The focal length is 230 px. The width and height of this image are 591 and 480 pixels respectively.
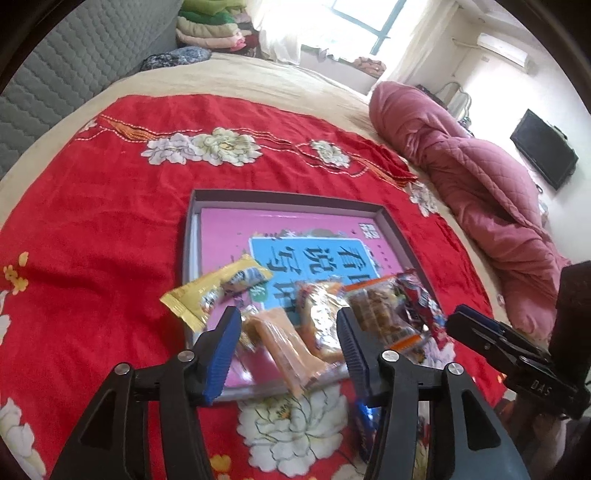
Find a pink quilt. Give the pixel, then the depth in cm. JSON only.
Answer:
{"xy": [476, 184], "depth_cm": 53.4}

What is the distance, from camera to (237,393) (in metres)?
0.143

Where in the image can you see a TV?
[543, 147]

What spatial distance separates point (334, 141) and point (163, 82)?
59.6 cm

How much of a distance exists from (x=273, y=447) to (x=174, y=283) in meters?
0.175

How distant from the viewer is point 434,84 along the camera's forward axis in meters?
2.096

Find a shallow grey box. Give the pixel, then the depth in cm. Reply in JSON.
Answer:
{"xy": [397, 229], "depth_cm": 33.8}

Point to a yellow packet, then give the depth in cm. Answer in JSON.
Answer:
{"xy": [214, 291], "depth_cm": 16.8}

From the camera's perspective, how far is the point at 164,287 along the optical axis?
18.9 cm

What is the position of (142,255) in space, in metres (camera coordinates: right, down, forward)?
(-0.149, 0.002, 0.194)

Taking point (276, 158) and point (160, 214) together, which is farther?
point (276, 158)

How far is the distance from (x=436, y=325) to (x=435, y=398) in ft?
0.664

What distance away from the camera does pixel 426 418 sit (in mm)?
170

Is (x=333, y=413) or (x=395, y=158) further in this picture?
(x=395, y=158)

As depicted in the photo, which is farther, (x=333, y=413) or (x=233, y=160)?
(x=233, y=160)

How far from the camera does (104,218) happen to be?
19.4cm

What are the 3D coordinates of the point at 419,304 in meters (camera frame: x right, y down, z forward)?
(0.157, 0.063, 0.243)

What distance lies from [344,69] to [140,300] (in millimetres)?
3122

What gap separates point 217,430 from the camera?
132mm

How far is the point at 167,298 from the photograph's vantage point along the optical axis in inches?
6.01

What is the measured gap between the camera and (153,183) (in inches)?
10.20

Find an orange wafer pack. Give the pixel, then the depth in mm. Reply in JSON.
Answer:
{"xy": [288, 347], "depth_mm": 158}
